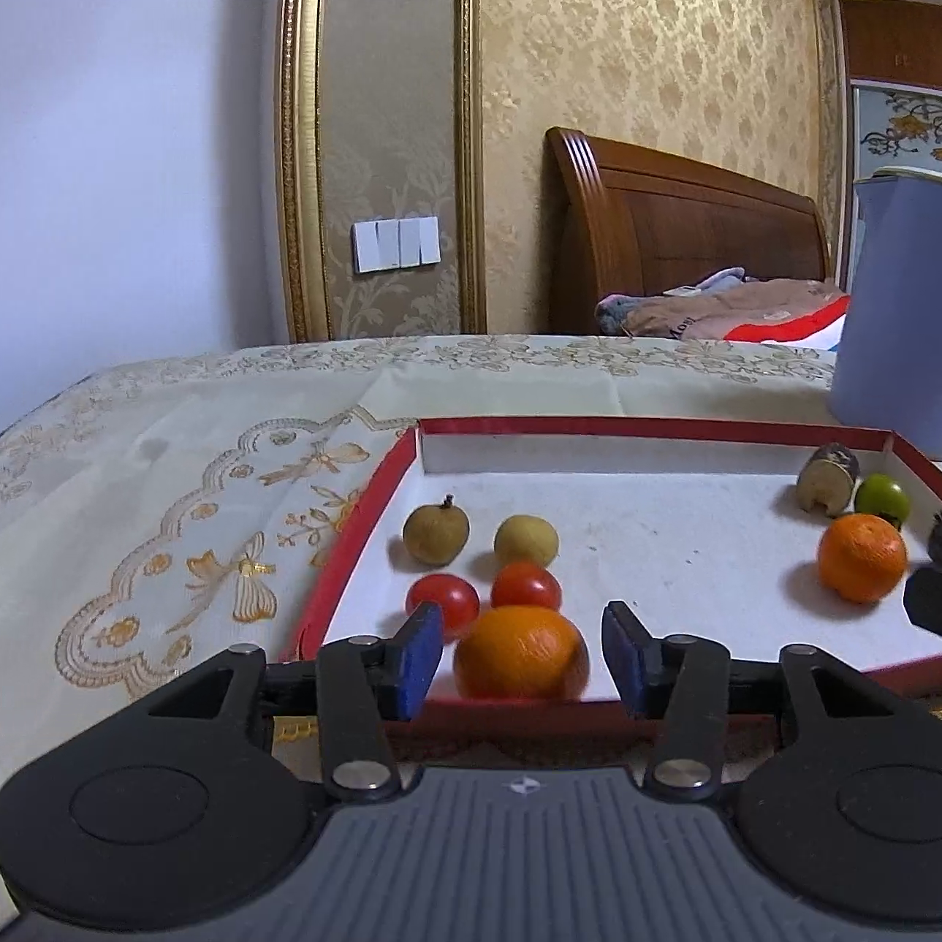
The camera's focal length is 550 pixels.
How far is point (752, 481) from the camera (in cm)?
31.1
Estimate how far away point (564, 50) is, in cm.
100.5
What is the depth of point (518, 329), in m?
1.205
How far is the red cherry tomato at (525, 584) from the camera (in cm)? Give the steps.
Real span ≈ 2.4 cm
Endpoints: (494, 583), (559, 586)
Span in the image = sqrt((559 - 494)^2 + (586 - 583)^2) = 65 px
Depth = focal length * real span / span in the image = 550 * 2.4 / 65 = 20.3 cm
